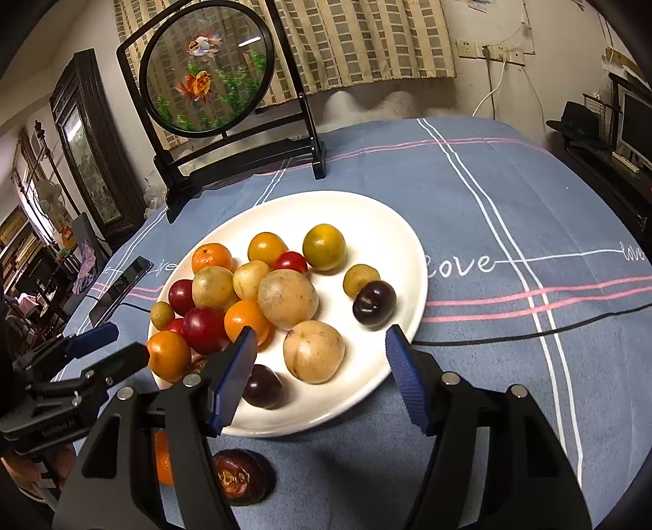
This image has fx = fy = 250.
distance from camera to the fruits at column 287, row 300?

16.6 centimetres

Given 50 centimetres, is point column 122, row 170 nearer the camera than that?

nope

At what distance from the camera does point column 125, row 266 appear?

37.1 centimetres

How far away from the viewer does point column 500, row 308 sit?

14.8 centimetres

Where along the depth axis is point column 356, row 245, counting from the camera?

23.2 centimetres

